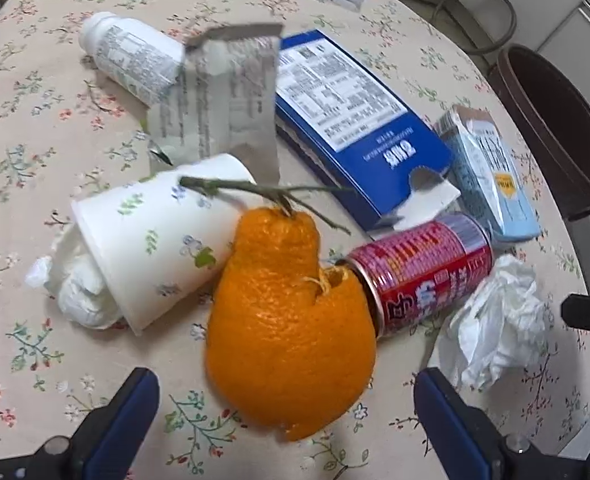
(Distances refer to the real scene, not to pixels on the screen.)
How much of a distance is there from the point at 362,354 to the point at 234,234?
76 millimetres

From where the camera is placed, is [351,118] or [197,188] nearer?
[197,188]

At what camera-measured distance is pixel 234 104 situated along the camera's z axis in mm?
171

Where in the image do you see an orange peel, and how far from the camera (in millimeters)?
(289, 313), 135 millimeters

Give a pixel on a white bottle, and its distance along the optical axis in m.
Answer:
(129,54), 0.188 m

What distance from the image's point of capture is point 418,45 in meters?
0.330

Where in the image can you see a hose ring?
(476, 17)

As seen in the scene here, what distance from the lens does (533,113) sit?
0.297m

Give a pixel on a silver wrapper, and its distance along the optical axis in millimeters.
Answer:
(220, 103), 168 millimeters

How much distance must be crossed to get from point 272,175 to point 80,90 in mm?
171

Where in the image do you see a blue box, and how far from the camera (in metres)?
(350, 126), 0.219 metres

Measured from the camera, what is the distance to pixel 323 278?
151 mm

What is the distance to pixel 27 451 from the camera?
127 mm

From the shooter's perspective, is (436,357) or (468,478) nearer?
(468,478)

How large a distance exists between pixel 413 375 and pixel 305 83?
0.669 feet

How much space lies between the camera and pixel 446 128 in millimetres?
253

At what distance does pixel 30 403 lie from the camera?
0.455ft

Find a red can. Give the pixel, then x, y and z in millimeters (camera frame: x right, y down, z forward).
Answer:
[419,274], at (61, 16, 163)

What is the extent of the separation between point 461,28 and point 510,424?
116.5 cm

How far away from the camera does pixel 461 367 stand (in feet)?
0.546

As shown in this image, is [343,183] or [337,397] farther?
[343,183]

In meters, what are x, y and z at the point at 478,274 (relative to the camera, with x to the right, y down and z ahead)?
(0.103, 0.017, 0.177)

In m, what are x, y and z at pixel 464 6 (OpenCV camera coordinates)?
(0.531, -0.754, 0.826)
